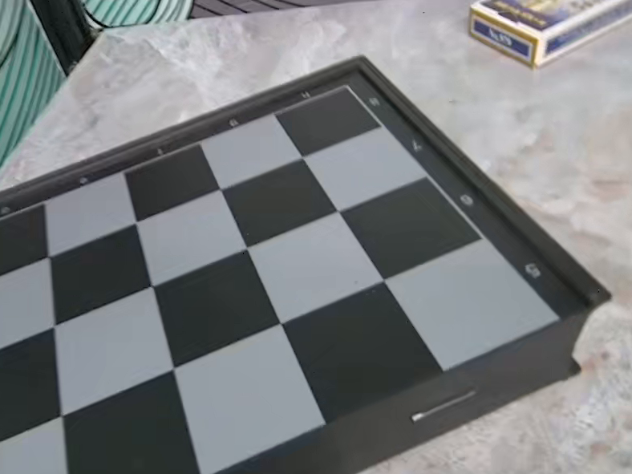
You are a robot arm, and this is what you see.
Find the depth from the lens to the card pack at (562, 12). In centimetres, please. 35.4 cm
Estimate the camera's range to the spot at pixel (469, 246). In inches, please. 7.8 in
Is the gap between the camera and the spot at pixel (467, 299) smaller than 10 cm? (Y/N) N
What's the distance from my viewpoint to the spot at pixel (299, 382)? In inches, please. 6.6 in
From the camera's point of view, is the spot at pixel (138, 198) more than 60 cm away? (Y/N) N
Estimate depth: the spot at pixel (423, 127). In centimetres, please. 25.1 cm
